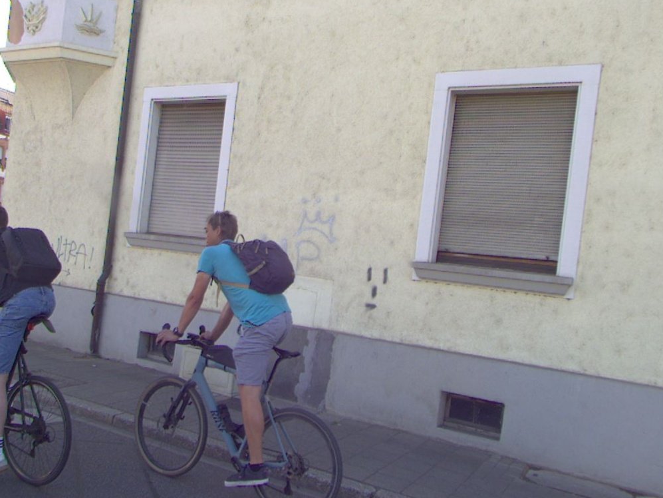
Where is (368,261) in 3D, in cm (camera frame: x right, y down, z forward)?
(38, 14, 721)

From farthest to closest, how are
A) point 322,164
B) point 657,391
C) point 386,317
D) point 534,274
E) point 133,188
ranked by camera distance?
point 133,188, point 322,164, point 386,317, point 534,274, point 657,391

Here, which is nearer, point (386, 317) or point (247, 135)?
point (386, 317)

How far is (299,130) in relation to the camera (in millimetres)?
7679

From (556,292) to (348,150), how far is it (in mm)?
2607

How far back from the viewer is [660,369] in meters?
6.00

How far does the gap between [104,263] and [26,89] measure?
2.97 metres

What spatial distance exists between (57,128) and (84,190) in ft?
3.73

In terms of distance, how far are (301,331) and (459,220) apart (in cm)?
308

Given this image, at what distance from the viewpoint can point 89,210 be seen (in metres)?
9.05

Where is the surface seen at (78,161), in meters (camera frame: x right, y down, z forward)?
(-3.65, -1.22, 9.20)

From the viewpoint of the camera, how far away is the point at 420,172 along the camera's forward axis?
7.05 meters

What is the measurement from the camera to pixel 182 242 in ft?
26.7

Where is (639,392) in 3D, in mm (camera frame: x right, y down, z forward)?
(2645, 1207, 5993)

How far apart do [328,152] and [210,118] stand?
1899mm

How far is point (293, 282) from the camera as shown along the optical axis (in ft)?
14.2

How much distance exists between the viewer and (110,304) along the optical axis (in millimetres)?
8630

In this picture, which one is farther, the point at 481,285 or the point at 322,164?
the point at 322,164

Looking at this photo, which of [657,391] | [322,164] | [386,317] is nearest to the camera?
[657,391]

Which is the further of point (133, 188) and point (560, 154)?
point (133, 188)

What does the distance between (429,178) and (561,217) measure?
1.32m

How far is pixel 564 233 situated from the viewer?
6477mm

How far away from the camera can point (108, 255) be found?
28.4 feet
